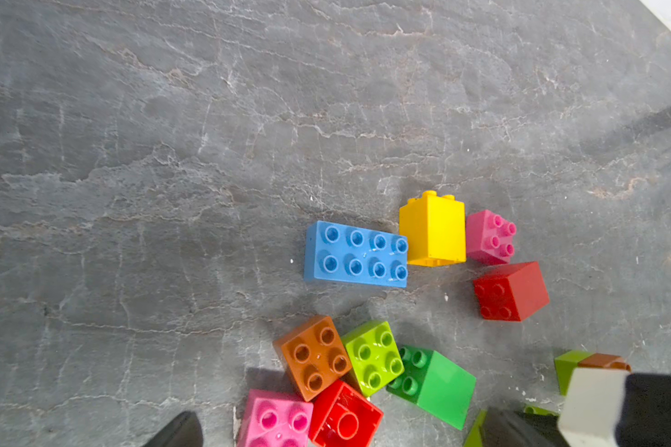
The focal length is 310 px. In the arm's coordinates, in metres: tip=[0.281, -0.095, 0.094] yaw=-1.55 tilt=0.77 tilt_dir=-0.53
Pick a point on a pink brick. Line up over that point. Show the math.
Pink brick: at (274, 432)
Going straight down, the gripper lands at: (268, 374)
Gap right in the image ≈ -0.001 m
Gap up in the image ≈ -0.022 m
Image right, in the arm's axes = (cos(yaw), sin(yaw)) = (cos(-1.55), sin(-1.55)) = (0.021, -1.000)
Image up, in the arm's axes = (-sin(yaw), cos(yaw)) = (1.000, 0.021)
Move = gap right × image right + gap up × image up = -0.001 × (0.021, -1.000) + (-0.022) × (1.000, 0.021) = (-0.022, 0.001) m
Goal = tip + move = (0.281, -0.095) + (-0.022, 0.001) = (0.259, -0.094) m
Length of the move = √((-0.022)² + 0.001²) = 0.022 m
Lined up before the move (within 0.02 m)? 0.022 ≥ 0.02, so no
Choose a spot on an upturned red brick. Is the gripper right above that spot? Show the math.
Upturned red brick: at (345, 425)
Going straight down, the gripper lands at: (268, 374)
Gap right in the image ≈ 0.038 m
Gap up in the image ≈ -0.025 m
Image right, in the arm's axes = (cos(yaw), sin(yaw)) = (cos(-1.55), sin(-1.55)) = (0.021, -1.000)
Image up, in the arm's axes = (-sin(yaw), cos(yaw)) = (1.000, 0.021)
Move = gap right × image right + gap up × image up = 0.038 × (0.021, -1.000) + (-0.025) × (1.000, 0.021) = (-0.024, -0.039) m
Goal = tip + move = (0.281, -0.095) + (-0.024, -0.039) = (0.257, -0.134) m
Length of the move = √((-0.024)² + (-0.039)²) = 0.046 m
Lined up (within 0.02 m)? 0.046 ≥ 0.02, so no
